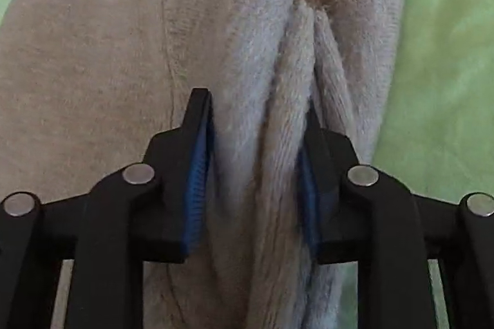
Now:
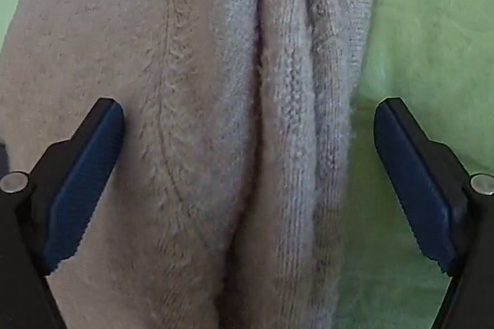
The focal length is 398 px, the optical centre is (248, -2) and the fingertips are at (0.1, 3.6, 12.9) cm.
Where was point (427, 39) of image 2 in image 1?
[427, 171]
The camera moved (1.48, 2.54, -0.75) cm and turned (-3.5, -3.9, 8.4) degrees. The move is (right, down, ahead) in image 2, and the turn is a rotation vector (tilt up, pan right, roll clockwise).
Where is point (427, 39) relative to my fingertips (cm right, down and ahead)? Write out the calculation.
Same point in image 1: (427, 171)
Lens distortion: too large to triangulate
Depth by eye ≈ 10.9 cm
Right of the camera ≈ 5.3 cm
Down from the camera ≈ 1.2 cm
Offset = (right, down, depth) − fingertips = (5.3, 1.2, 10.9) − (0.1, 3.6, 12.9) = (5.2, -2.4, -2.0) cm
Between the fingers? no
